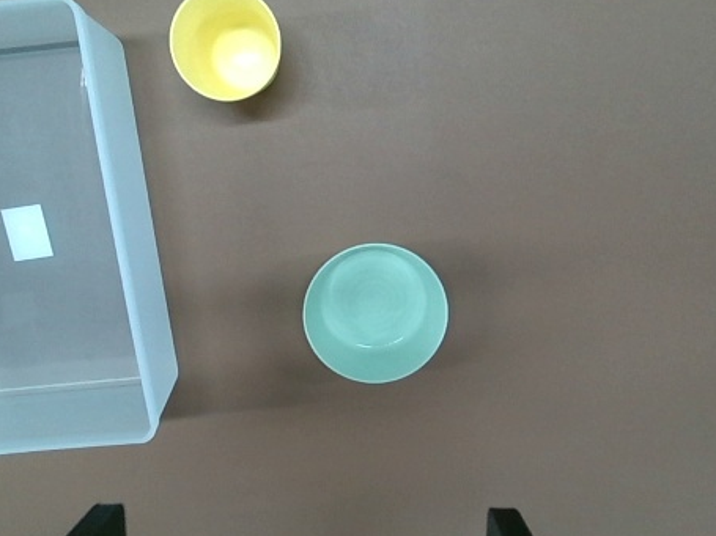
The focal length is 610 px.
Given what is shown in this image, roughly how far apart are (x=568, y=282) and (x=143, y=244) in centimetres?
36.7

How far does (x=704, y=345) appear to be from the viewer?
1.846 ft

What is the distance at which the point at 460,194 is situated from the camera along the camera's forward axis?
1.734ft

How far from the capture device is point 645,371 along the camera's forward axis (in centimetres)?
56.7

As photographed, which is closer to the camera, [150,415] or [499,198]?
[150,415]

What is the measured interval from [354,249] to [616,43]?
0.27 meters

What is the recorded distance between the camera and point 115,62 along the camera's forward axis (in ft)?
1.54

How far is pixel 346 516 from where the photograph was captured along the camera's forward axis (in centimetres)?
59.2

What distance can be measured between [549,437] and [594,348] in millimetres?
96

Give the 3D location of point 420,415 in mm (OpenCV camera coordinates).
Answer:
(59, 139, 571)

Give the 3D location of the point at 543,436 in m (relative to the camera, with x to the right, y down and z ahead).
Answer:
(0.177, 0.161, 0.578)

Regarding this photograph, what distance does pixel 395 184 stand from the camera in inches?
20.70

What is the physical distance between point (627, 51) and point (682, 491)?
419 millimetres

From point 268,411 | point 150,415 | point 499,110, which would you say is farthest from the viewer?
point 268,411

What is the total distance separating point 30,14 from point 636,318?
543 mm

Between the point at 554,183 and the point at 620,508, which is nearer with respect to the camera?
the point at 554,183

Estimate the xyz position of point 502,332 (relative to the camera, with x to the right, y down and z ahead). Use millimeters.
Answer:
(131, 59, 556)

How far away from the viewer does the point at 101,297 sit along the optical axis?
540 mm

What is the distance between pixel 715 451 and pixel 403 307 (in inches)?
13.34

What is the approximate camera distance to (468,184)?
0.53 metres

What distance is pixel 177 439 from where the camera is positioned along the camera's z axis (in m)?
0.57

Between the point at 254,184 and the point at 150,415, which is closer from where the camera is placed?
the point at 150,415

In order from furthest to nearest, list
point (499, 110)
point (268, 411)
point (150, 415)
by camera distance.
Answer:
point (268, 411) → point (499, 110) → point (150, 415)
